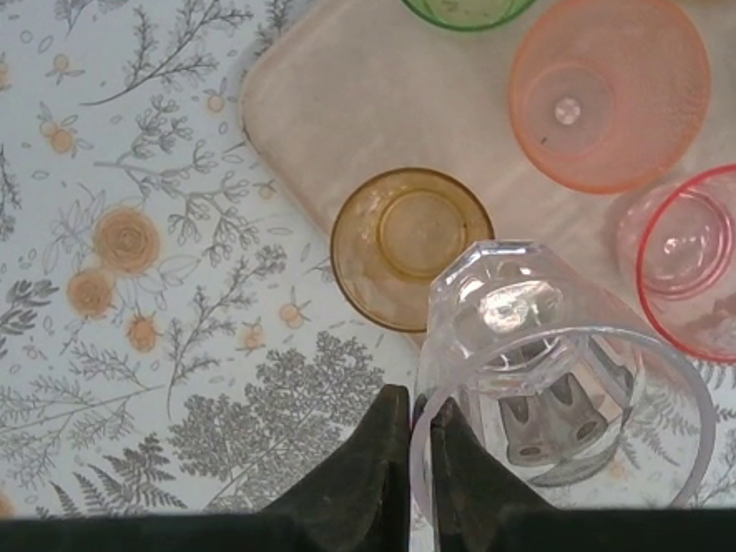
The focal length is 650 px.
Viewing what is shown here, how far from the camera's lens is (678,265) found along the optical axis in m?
0.345

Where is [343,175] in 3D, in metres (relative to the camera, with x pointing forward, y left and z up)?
(0.367, 0.013, 0.055)

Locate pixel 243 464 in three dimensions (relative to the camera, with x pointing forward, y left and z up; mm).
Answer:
(409, 78, -119)

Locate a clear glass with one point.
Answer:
[554, 373]

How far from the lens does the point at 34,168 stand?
1.296 feet

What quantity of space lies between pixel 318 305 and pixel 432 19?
0.573ft

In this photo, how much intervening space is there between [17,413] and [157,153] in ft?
0.634

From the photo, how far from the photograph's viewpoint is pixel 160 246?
392 millimetres

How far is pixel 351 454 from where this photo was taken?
0.100 metres

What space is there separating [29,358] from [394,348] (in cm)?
23.0

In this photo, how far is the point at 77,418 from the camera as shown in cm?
42.0

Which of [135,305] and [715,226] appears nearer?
[715,226]

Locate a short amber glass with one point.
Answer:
(412,246)

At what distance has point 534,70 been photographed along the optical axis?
1.120 ft

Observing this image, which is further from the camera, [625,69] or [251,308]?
[251,308]

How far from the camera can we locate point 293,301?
386 millimetres

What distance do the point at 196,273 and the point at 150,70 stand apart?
0.115 metres

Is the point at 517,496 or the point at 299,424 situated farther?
the point at 299,424

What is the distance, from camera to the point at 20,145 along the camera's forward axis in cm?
39.4
